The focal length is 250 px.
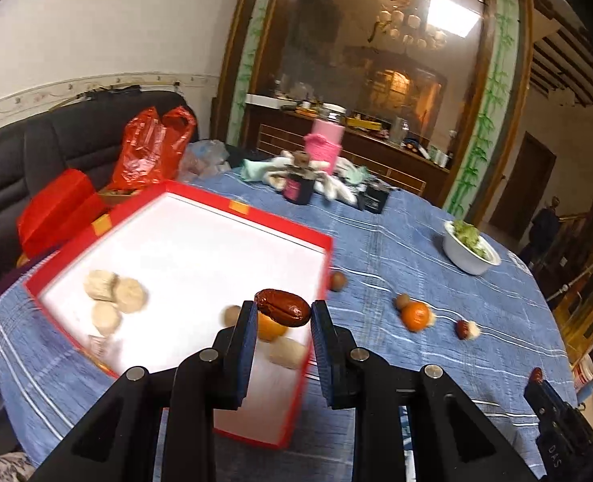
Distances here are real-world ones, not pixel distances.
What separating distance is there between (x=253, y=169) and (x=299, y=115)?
0.94 m

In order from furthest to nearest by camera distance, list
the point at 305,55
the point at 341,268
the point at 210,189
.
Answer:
the point at 305,55, the point at 210,189, the point at 341,268

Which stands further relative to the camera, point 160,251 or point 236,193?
point 236,193

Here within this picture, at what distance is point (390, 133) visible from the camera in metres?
1.15

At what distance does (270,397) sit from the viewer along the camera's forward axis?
15.8 centimetres

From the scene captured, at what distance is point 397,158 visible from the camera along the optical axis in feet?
3.71

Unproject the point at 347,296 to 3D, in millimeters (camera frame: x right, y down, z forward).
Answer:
(58, 63, 274)

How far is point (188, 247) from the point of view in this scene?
0.869ft

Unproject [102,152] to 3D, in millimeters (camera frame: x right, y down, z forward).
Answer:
(-841, -390, 792)

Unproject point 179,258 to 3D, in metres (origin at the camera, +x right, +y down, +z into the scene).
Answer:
(-0.126, 0.019, 0.248)

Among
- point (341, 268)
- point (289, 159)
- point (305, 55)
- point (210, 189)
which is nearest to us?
point (341, 268)

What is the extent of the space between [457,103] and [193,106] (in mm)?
1686

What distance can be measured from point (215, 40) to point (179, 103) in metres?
0.69

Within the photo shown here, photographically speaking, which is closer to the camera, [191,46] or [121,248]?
[121,248]

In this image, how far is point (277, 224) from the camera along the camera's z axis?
0.33 meters

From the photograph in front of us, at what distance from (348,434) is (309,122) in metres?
1.30

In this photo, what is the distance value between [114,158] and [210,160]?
1.530ft

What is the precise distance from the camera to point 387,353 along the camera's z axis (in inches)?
8.55

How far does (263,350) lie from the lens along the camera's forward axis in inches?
7.52

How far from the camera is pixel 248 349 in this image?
0.09m

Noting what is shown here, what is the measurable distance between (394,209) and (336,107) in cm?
26.6

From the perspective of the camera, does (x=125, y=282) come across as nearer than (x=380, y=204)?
Yes

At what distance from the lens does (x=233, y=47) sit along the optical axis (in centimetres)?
120.0
